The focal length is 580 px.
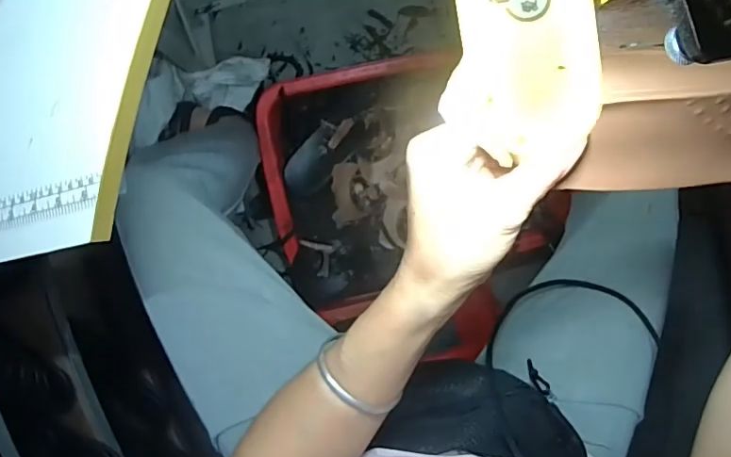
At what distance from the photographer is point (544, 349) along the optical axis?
21.44 inches

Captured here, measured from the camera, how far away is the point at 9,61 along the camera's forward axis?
0.411 meters

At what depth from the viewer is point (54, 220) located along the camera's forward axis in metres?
0.415

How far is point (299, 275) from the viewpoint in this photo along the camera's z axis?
102.8 cm

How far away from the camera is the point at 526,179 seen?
0.279m

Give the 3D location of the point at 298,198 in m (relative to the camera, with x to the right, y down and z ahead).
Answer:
(-0.111, -0.048, 0.957)

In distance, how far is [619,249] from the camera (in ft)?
1.921

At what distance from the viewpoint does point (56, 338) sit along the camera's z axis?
0.746m

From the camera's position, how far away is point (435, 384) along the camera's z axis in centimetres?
47.8

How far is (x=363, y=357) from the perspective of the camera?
33.7cm
